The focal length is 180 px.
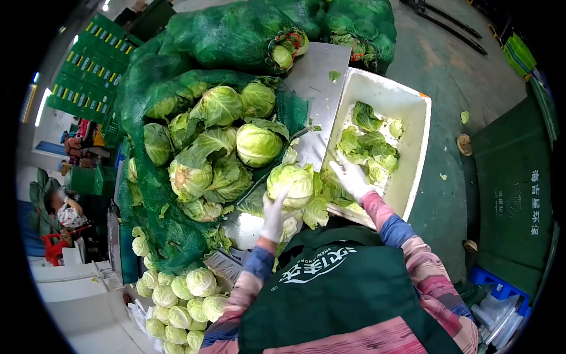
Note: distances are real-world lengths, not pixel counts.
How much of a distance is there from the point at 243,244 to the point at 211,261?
161 mm

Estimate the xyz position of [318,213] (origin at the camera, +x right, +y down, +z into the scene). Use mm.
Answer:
(97, 116, 619)

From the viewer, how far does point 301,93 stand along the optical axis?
658mm

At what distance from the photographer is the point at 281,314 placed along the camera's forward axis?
0.620ft

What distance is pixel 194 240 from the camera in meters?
0.635

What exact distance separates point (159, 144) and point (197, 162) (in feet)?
0.508

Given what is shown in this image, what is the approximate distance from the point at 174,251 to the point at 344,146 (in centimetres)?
106.2

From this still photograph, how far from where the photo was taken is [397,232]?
325 millimetres

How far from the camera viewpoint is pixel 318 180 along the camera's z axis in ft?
1.814

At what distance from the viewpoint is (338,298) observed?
184 mm

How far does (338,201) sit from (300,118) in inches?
20.16

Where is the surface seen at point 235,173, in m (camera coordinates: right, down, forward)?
(-0.166, -0.019, 0.530)

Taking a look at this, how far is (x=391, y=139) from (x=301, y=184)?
2.572 ft

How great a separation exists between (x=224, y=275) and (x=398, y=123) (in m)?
1.189

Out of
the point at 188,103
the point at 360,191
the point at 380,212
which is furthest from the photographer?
the point at 188,103

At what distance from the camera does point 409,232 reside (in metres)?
0.318

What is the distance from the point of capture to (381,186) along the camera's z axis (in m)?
0.952

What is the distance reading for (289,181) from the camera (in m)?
0.490

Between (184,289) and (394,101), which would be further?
(394,101)

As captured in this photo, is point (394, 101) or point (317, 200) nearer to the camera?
point (317, 200)

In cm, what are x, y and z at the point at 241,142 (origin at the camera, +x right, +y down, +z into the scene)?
(-14.4, -11.2, 51.3)

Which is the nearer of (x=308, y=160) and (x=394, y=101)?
(x=308, y=160)

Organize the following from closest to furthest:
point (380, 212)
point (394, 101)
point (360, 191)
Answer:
point (380, 212) < point (360, 191) < point (394, 101)
